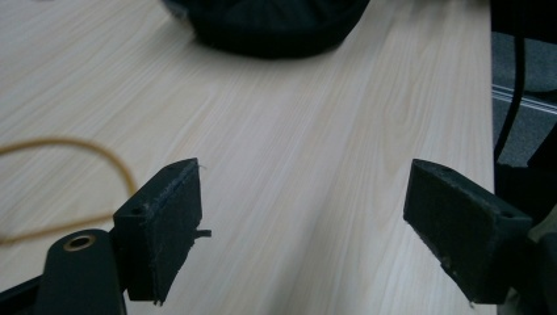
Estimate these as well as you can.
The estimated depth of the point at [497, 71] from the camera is 128.0 centimeters.
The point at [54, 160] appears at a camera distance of 20.6 centimeters.
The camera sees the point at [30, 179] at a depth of 19.7 centimeters.
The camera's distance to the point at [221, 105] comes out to 24.0 centimeters.
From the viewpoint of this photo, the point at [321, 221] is 18.1 centimeters away.
